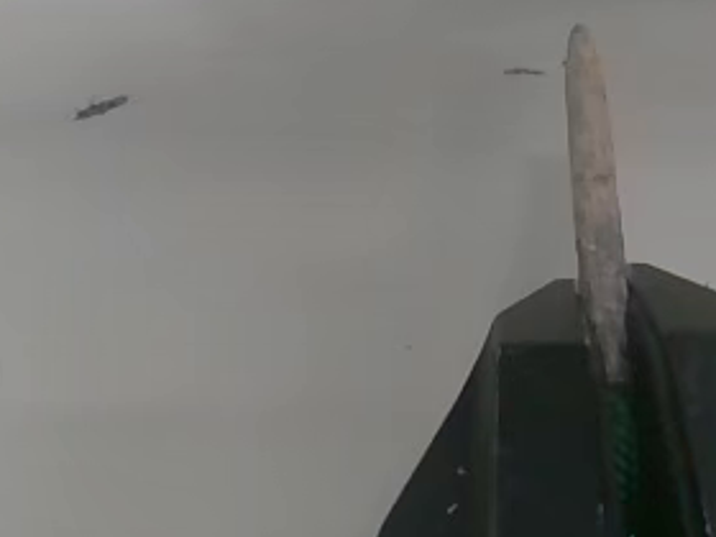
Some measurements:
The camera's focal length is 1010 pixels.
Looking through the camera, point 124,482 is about 11.8 cm away.
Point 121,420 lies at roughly 12.2 cm from the camera.
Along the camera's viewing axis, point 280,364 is 12.3 cm out.
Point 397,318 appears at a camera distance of 12.5 cm.
